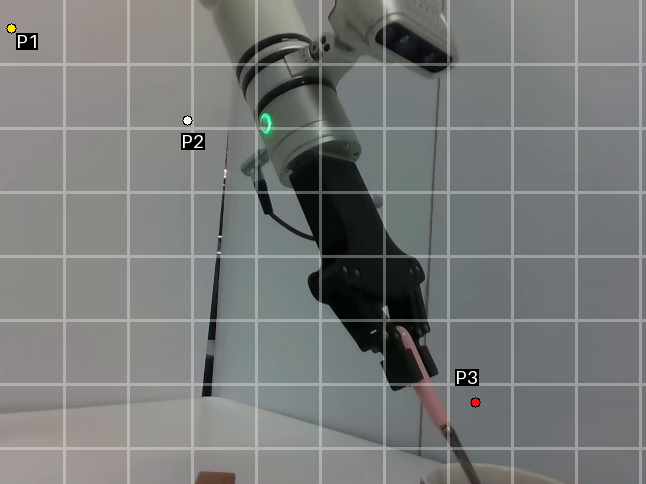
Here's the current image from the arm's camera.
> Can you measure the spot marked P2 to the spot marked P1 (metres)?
Estimated: 0.262 m.
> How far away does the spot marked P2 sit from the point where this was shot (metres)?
0.934 m.
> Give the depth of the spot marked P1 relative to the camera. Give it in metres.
The depth is 0.753 m.
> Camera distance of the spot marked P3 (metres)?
Close to 0.661 m.
